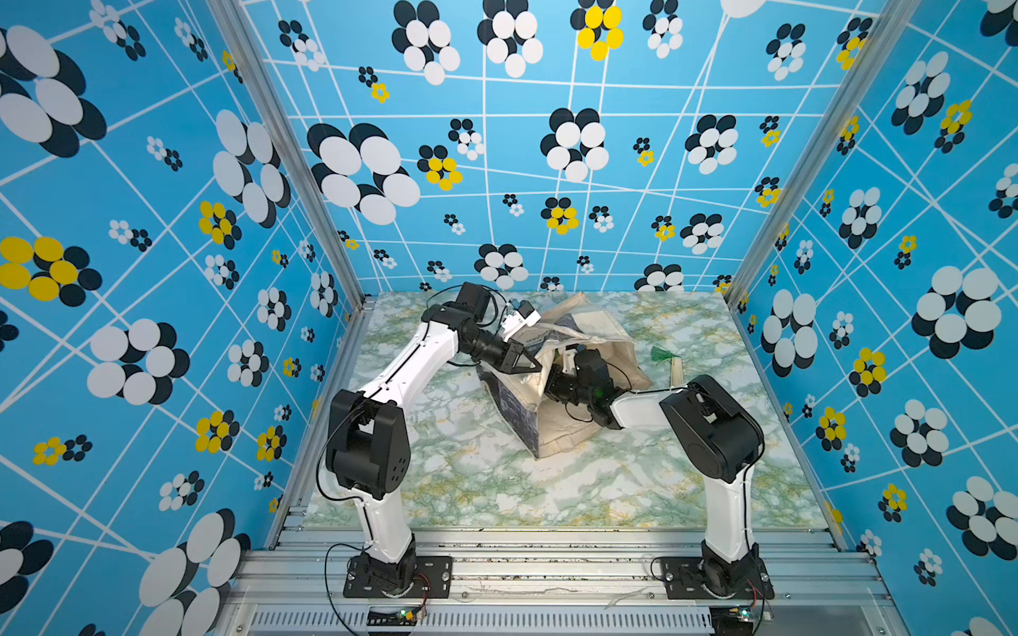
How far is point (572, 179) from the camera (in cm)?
97.7
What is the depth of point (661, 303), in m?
1.222
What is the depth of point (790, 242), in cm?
100.9
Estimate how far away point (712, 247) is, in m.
1.122
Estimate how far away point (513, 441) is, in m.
0.930
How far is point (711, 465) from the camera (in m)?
0.535
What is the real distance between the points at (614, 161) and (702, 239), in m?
0.362
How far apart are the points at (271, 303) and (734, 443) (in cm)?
92.5
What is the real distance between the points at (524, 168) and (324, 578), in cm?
96.2
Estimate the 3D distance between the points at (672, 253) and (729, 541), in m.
0.774
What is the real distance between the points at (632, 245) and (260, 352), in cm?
96.1
